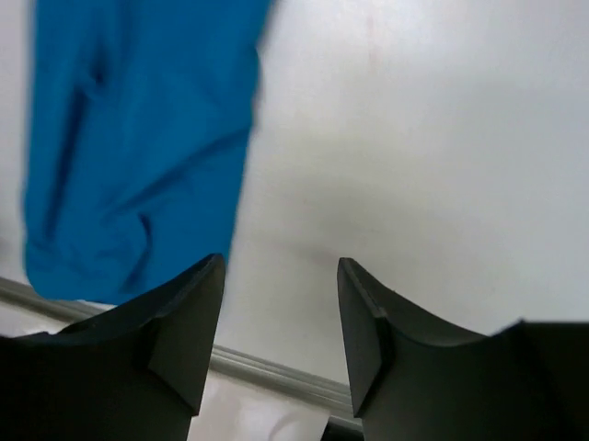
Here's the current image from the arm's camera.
**Question:** Left/right offset of the blue fabric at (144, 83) with respect to the end effector (inches)? Reply in plain English.
**Answer:** The TCP must translate sideways to align with the blue fabric, by 4.3 inches to the left.

**Question:** The blue fabric — how far ahead of the fingertips along the approach axis (inches)? Reply in plain English.
**Answer:** Ignoring sideways offset, the blue fabric is ahead of the fingertips along the tool axis by 6.7 inches.

